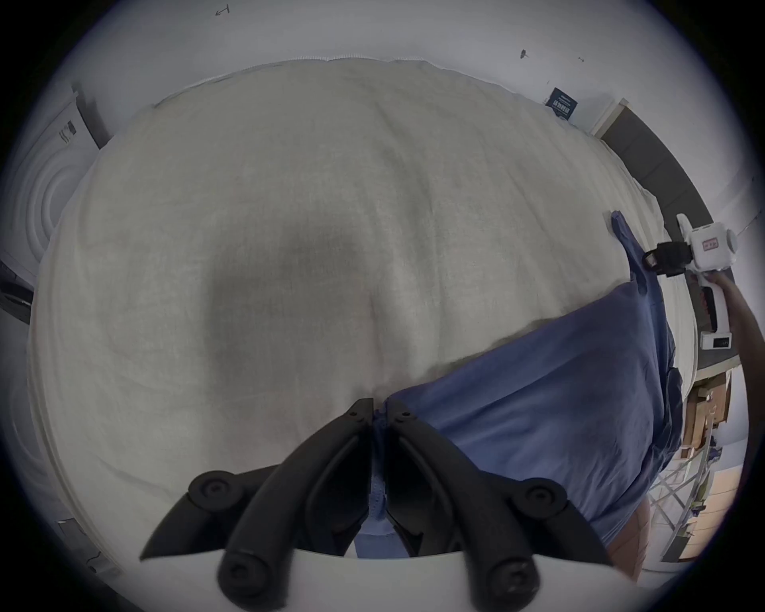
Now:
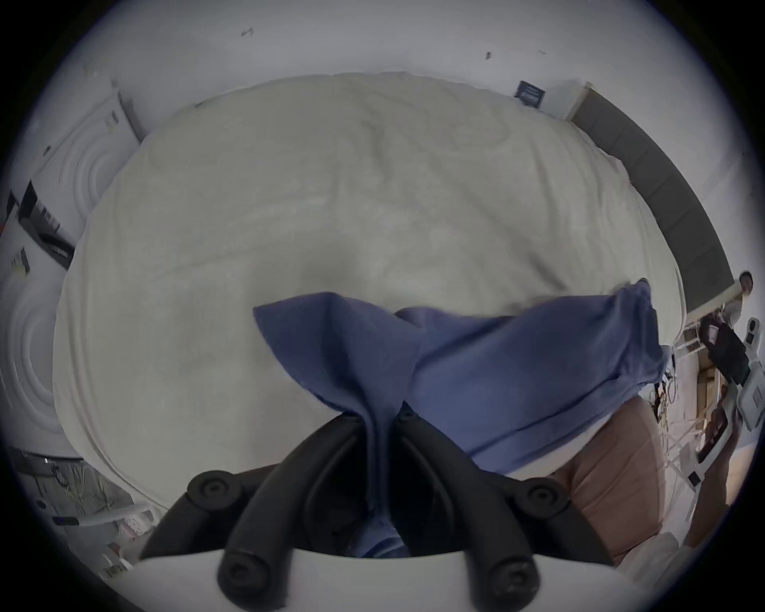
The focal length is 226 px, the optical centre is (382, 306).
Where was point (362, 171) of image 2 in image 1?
[394, 312]
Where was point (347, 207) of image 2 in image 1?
hidden
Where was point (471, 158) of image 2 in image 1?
[562, 248]
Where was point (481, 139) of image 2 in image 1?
[560, 194]
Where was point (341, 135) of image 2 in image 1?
[343, 178]
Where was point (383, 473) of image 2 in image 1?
on the gripper
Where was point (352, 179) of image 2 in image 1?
[373, 342]
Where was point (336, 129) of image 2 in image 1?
[332, 161]
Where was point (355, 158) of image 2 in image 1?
[376, 263]
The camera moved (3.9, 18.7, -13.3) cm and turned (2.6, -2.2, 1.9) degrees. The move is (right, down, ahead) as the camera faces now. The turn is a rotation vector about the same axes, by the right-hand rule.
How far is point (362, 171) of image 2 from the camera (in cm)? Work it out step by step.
Same point in image 1: (394, 312)
Lens distortion: too large to triangulate
Depth ≈ 26.3 cm
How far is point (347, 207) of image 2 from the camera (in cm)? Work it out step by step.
Same point in image 1: hidden, so can't triangulate
Depth ≈ 23.9 cm
